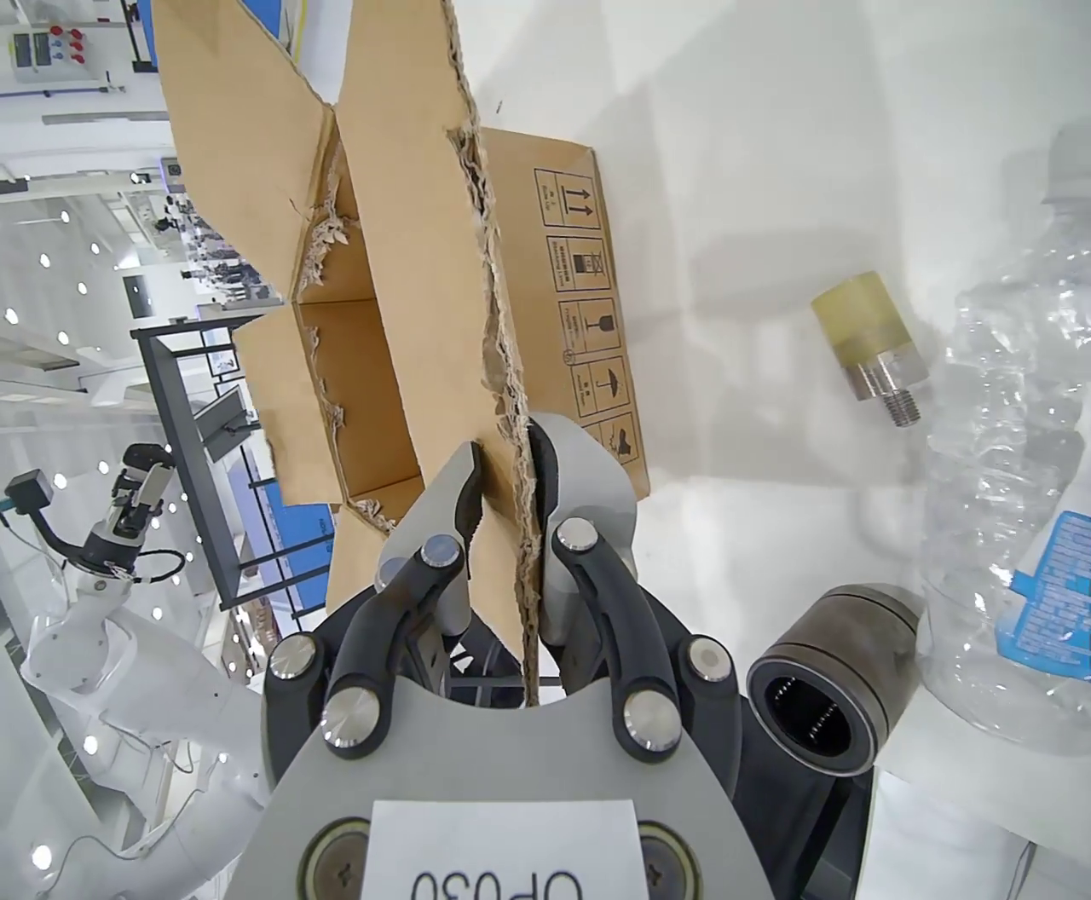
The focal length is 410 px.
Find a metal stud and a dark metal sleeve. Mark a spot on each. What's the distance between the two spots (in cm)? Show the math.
Metal stud: pixel (866, 343), depth ≈ 15.2 cm
Dark metal sleeve: pixel (829, 675), depth ≈ 14.5 cm
Offset in the image plane ≈ 13.0 cm
Depth offset = 15.2 - 14.5 = 0.7 cm
Straight-line distance = √(offset in the image plane² + depth offset²) = √(13.0² + 0.7²) = 13.0 cm
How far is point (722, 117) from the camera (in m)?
0.18
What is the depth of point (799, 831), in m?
0.53
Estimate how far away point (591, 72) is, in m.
0.24
